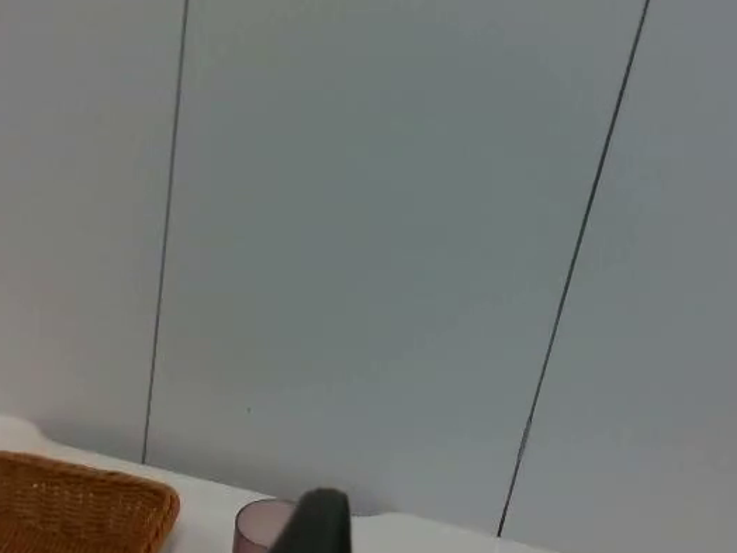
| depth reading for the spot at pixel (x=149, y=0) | 80.6 cm |
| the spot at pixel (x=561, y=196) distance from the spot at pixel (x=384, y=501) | 38.5 cm |
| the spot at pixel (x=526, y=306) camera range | 83.1 cm |
